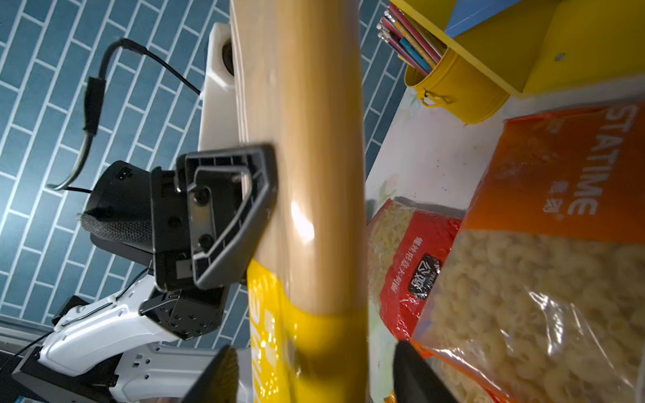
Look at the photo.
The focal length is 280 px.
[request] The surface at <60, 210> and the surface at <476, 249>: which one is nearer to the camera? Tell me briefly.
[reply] The nearer one is the surface at <476, 249>.
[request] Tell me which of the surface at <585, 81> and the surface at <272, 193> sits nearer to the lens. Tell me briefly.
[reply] The nearer one is the surface at <272, 193>.
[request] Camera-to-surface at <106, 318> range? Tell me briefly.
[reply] 26 cm from the camera.
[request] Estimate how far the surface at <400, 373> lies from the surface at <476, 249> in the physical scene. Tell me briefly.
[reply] Looks like 21 cm.
